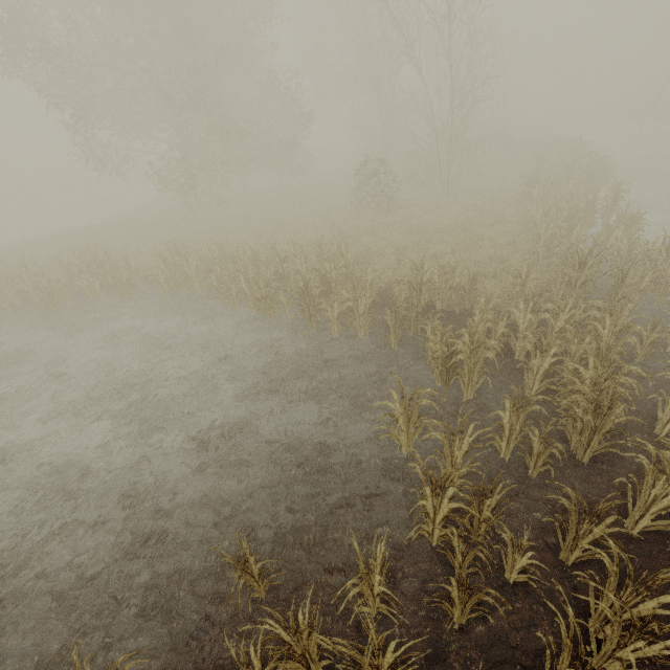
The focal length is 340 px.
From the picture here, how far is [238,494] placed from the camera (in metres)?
6.23

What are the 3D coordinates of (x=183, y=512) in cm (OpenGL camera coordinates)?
(-274, -322, -607)

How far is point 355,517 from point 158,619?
124 inches

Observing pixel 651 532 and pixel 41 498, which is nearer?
pixel 651 532

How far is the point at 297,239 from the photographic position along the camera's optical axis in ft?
54.4

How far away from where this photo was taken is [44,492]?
6797 millimetres

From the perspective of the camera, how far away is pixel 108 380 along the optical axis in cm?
969

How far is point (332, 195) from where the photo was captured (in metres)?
24.4

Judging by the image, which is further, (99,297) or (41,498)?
(99,297)

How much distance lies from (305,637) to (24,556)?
216 inches

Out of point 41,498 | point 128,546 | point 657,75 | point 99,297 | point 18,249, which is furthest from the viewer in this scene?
point 657,75

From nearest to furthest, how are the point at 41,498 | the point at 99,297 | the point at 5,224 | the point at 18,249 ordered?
1. the point at 41,498
2. the point at 99,297
3. the point at 18,249
4. the point at 5,224

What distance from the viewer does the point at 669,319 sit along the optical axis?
900 centimetres

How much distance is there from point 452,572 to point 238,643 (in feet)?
10.1

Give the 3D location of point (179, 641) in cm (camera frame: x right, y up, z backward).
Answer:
(-210, -415, -454)

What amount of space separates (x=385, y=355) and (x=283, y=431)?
11.3 ft

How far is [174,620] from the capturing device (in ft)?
15.5

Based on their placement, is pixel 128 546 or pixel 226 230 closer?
pixel 128 546

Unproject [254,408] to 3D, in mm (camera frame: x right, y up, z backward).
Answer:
(-1922, -1771, -8039)

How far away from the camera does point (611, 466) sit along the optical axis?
19.1 ft

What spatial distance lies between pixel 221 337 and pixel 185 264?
13.5 ft

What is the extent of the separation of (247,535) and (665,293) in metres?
12.2
